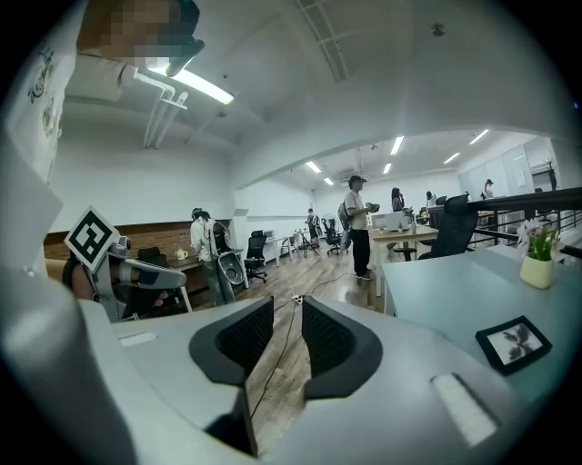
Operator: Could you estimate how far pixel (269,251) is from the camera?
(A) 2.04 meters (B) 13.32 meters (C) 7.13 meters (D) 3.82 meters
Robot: (D) 3.82 meters
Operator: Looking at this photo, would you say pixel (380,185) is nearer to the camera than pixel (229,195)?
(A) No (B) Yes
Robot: (A) No
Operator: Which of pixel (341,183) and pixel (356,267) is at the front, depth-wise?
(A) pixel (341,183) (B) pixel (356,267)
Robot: (B) pixel (356,267)
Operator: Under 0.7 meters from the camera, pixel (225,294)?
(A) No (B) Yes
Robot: (A) No
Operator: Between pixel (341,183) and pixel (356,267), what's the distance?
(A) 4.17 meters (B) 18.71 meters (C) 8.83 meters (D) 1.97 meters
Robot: (A) 4.17 meters
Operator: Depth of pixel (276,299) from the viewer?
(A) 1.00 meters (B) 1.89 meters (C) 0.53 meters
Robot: (B) 1.89 meters
